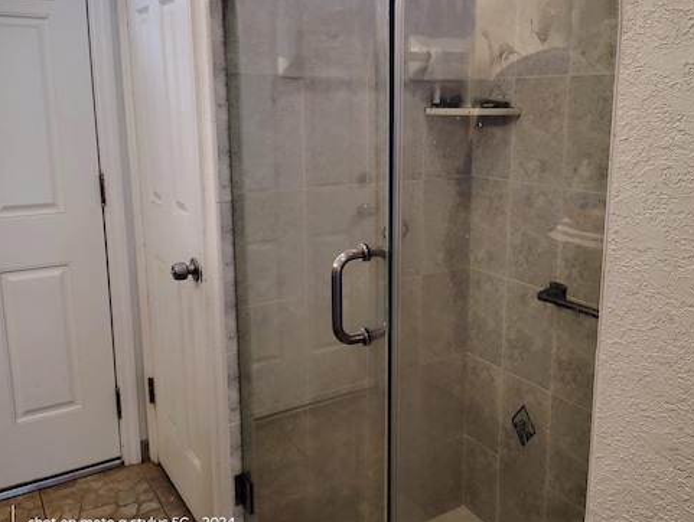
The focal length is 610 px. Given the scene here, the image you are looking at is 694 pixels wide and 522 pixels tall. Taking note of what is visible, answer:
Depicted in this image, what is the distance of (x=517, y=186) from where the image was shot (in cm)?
161

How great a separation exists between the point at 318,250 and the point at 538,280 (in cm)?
64

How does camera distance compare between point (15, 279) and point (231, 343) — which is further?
point (15, 279)

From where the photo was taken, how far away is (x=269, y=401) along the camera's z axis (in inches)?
64.2

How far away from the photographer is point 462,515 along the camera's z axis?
1713 millimetres

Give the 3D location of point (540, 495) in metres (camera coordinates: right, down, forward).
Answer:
(0.55, 0.66, 1.71)

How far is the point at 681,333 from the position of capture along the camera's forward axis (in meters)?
0.48

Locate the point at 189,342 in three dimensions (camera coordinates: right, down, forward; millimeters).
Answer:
(-461, 238, 1840)

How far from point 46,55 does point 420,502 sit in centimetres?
175

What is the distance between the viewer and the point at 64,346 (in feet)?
7.21

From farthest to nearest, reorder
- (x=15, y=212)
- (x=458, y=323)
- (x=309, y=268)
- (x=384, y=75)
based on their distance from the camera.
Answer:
(x=15, y=212)
(x=458, y=323)
(x=309, y=268)
(x=384, y=75)

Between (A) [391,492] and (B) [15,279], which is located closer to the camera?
(A) [391,492]

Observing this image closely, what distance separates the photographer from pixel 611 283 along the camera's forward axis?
0.54 meters

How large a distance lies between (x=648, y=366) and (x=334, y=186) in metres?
0.89

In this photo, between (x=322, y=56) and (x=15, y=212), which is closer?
(x=322, y=56)

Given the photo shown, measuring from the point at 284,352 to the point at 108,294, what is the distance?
38.1 inches

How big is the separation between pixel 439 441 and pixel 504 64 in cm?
102

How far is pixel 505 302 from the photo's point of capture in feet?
5.59

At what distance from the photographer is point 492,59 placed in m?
1.55

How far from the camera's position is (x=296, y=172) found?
142 cm

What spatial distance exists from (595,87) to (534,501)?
1.15 meters

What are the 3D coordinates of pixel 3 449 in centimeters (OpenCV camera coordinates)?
(-116, 63, 218)

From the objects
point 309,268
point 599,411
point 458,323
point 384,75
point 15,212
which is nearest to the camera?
point 599,411
